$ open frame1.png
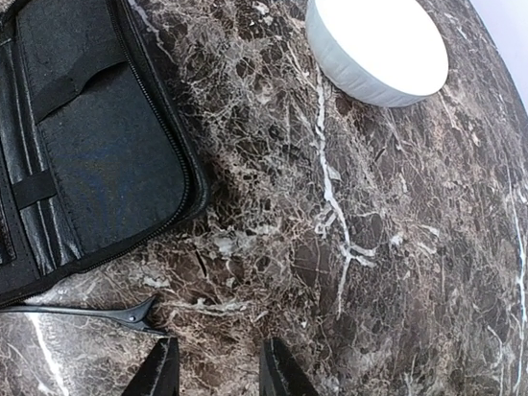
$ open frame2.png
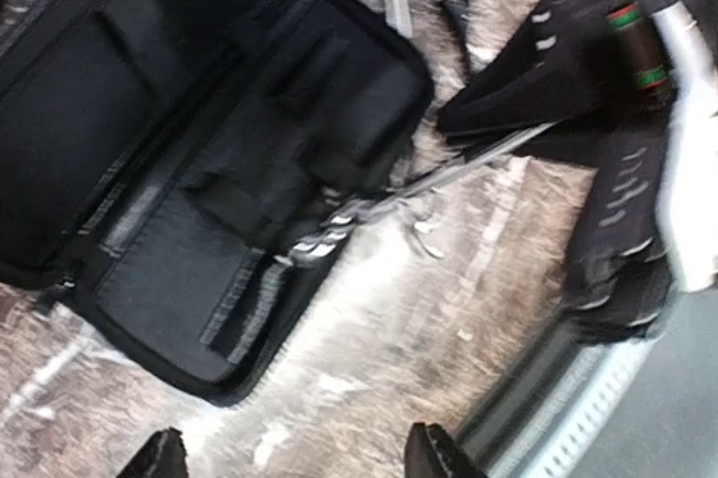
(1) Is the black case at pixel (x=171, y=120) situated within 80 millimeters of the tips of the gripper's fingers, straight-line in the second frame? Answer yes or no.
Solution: No
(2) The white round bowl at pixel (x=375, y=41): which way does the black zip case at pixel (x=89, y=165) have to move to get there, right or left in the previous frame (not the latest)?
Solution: Right
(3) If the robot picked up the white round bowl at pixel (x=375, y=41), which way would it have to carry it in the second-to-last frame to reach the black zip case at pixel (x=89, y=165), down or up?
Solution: Down
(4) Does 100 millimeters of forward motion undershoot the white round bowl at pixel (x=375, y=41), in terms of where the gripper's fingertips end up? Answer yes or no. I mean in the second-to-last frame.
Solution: Yes
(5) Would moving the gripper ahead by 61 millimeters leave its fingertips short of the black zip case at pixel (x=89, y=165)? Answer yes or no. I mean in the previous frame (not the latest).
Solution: Yes
